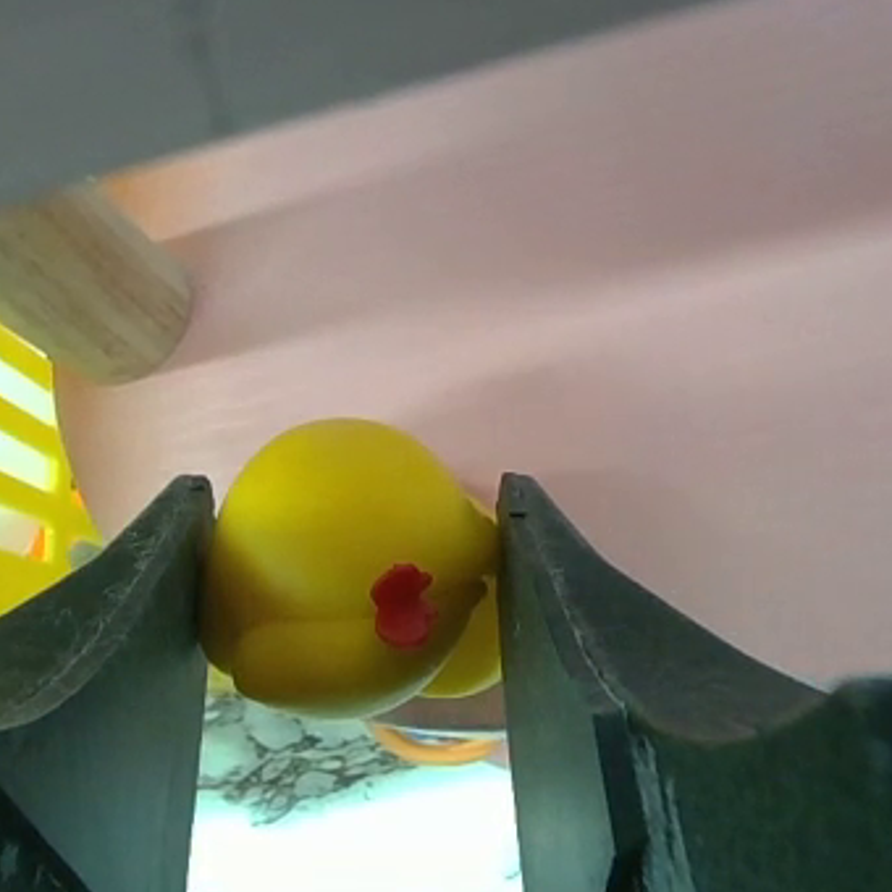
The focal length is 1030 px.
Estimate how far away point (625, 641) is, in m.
0.086
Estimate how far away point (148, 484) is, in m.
0.188
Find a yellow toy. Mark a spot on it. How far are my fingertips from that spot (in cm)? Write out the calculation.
Where the fingertips would meet: pixel (361, 504), depth ≈ 14.9 cm
Yellow toy: pixel (352, 552), depth ≈ 11.6 cm
Ahead = object depth − fingertip depth = 11.6 − 14.9 = -3.3 cm
Right of the fingertips ≈ 0.0 cm
Down from the fingertips ≈ 0.1 cm
Total distance = √(ahead² + right² + down²) = √((-3.3)² + 0.0² + 0.1²) = 3.3 cm
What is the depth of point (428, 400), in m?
0.181
